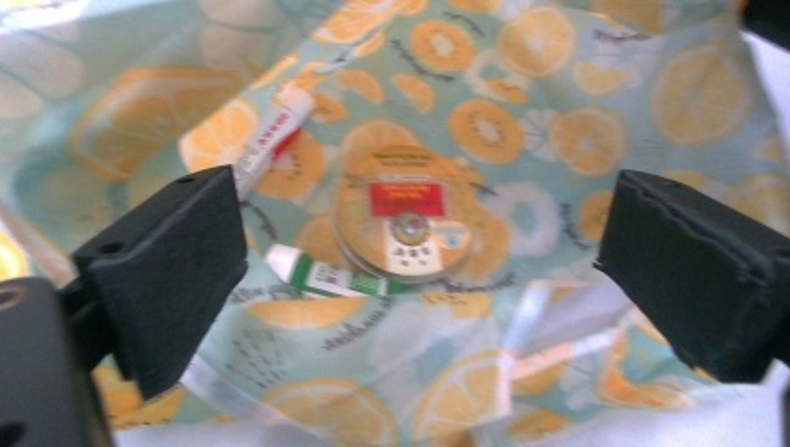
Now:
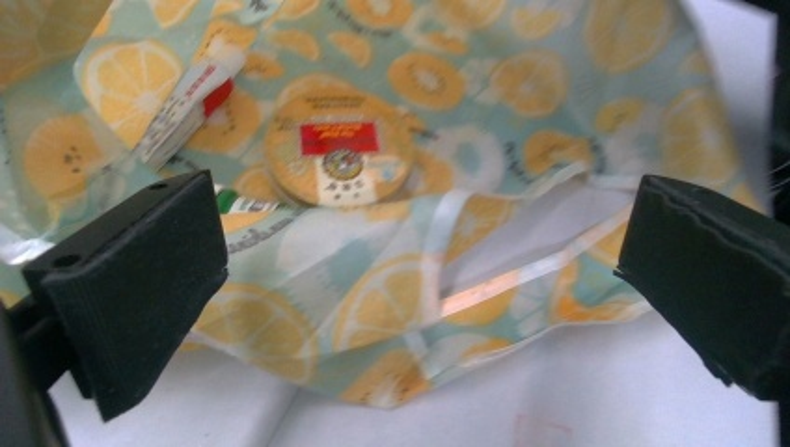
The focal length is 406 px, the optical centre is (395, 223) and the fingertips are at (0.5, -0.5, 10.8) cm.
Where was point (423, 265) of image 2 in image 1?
[501, 361]
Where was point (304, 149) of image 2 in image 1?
[373, 211]
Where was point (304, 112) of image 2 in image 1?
[374, 169]
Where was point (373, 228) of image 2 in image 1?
[458, 325]
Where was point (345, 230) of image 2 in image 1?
[432, 325]
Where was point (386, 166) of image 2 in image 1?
[452, 233]
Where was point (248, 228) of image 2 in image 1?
[342, 321]
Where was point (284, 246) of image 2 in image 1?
[377, 344]
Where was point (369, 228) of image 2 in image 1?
[455, 324]
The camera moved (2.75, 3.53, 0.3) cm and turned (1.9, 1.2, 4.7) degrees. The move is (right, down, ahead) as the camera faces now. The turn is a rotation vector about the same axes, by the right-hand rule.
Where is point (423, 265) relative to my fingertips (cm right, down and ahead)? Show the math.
Match in image 1: (501, 361)
Lens distortion: small
Without the rotation = (501, 361) rotated by (-1.9, -1.2, -4.7) degrees = (505, 366)
Shift in y = 366 - 265 = 101 px
Pixels from centre = 366 - 223 = 143 px
Depth = (focal length * move down - pixels from centre * move ahead) / shift = (406 * 3.53 - 143 * 0.3) / 101 = (1433.18 - 42.9) / 101 = 1390.28 / 101 = 13.8 cm
Right of the camera = (x - centre x) * depth / focal length = (423 - 395) * 13.8 / 406 = 1.0 cm
Down from the camera = (y - centre y) * depth / focal length = (265 - 223) * 13.8 / 406 = 1.4 cm
Offset = (right, down, depth) - fingertips = (1.0, 1.4, 13.8) - (0.5, -0.5, 10.8) = (0.5, 1.9, 3.0) cm
Between the fingers? no
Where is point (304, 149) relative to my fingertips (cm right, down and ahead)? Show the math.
Match in image 1: (373, 211)
Lens distortion: small
Without the rotation = (373, 211) rotated by (-1.9, -1.2, -4.7) degrees = (364, 227)
Shift in y = 227 - 149 = 78 px
Pixels from centre = 227 - 223 = 4 px
Depth = (focal length * move down - pixels from centre * move ahead) / shift = (406 * 3.53 - 4 * 0.3) / 78 = (1433.18 - 1.2) / 78 = 1431.98 / 78 = 18.4 cm
Right of the camera = (x - centre x) * depth / focal length = (304 - 395) * 18.4 / 406 = -4.1 cm
Down from the camera = (y - centre y) * depth / focal length = (149 - 223) * 18.4 / 406 = -3.4 cm
Offset = (right, down, depth) - fingertips = (-4.1, -3.4, 18.4) - (0.5, -0.5, 10.8) = (-4.6, -2.9, 7.6) cm
Between the fingers? no
